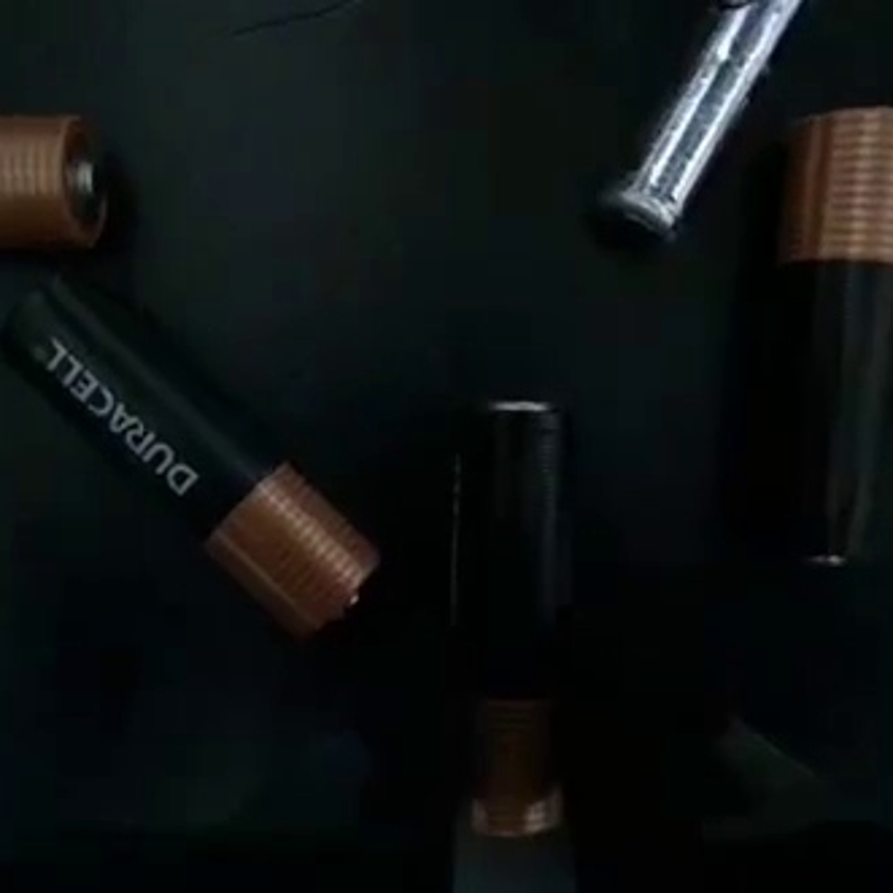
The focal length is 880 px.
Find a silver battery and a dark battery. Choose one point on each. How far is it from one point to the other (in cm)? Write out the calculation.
Silver battery: pixel (656, 198), depth ≈ 9.5 cm
Dark battery: pixel (93, 352), depth ≈ 9.5 cm
Gap across the image ≈ 6.4 cm
Depth gap = 9.5 - 9.5 = 0.0 cm
Straight-line distance = √(gap across the image² + depth gap²) = √(6.4² + 0.0²) = 6.4 cm
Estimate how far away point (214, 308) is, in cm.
10.5
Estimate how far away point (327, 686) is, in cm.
10.9
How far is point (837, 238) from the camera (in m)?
0.093
